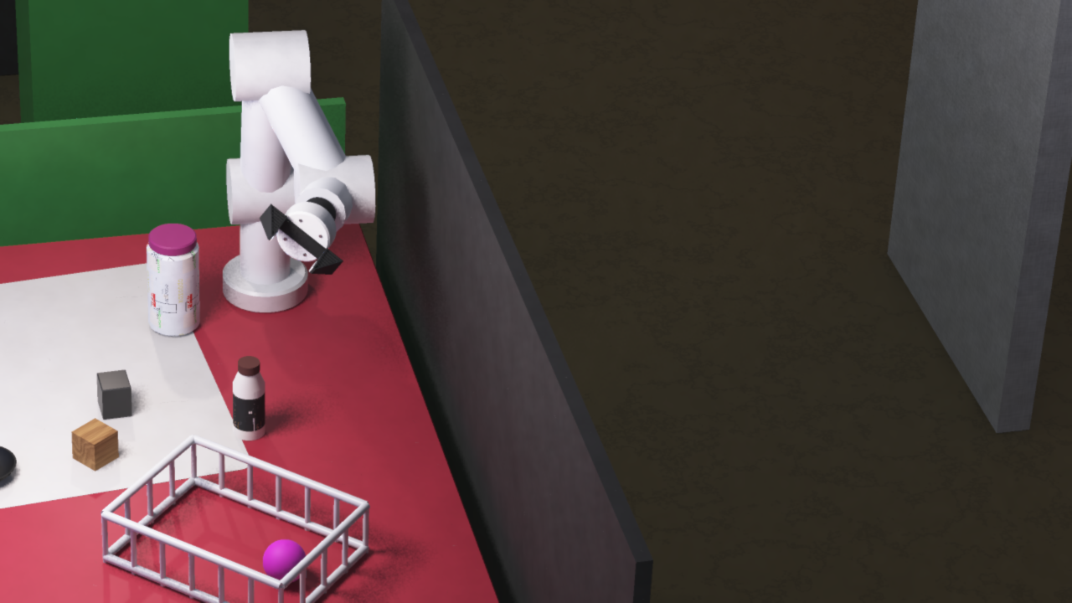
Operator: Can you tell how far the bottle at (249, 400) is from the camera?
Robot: 4.48 m
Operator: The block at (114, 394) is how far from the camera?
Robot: 4.52 m
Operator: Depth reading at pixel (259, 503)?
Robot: 4.37 m
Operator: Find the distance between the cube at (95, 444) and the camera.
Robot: 4.41 m
